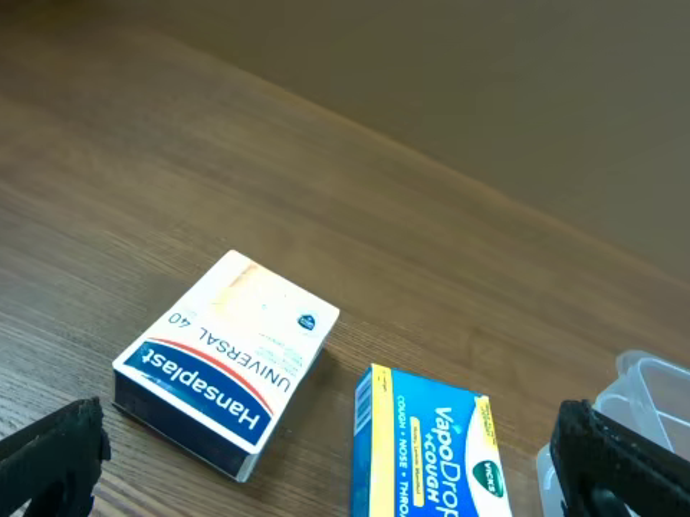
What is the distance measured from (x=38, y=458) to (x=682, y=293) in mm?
705

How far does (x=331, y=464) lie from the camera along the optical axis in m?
0.255

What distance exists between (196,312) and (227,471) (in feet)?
0.266

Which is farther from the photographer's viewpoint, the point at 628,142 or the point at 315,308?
the point at 628,142

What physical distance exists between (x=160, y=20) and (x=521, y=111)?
0.471 metres

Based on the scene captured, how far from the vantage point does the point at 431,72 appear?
55.3cm

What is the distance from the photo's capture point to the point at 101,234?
1.042 feet

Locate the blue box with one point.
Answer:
(430, 453)

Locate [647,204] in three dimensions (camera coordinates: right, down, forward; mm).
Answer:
(370, -66, 578)

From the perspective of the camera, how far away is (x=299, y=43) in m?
0.571

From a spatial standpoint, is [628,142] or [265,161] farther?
[628,142]

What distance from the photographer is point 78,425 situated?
85mm

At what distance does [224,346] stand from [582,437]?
184 mm

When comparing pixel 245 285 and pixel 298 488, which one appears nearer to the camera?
pixel 298 488

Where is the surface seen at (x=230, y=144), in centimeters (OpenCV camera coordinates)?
(-11.6, -11.5, 46.8)

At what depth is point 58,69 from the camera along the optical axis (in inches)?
17.93

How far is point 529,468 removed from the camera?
303mm

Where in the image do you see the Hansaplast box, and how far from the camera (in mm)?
(230, 365), 230 mm

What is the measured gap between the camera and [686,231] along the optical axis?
1.922 ft
